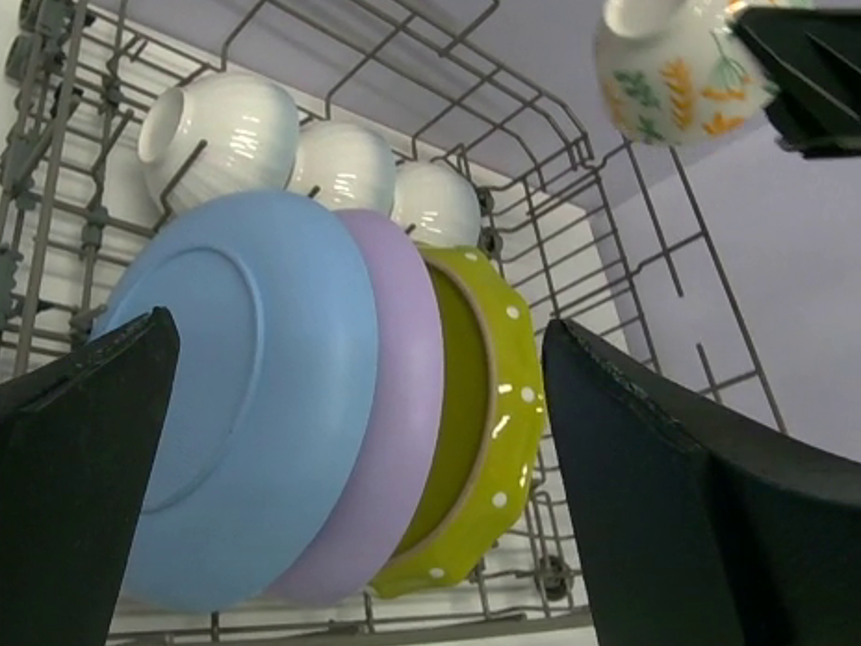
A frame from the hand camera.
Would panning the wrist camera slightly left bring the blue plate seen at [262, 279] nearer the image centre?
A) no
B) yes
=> B
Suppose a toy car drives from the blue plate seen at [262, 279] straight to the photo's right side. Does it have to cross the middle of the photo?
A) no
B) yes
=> B
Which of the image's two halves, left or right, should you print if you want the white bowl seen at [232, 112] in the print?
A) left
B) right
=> A
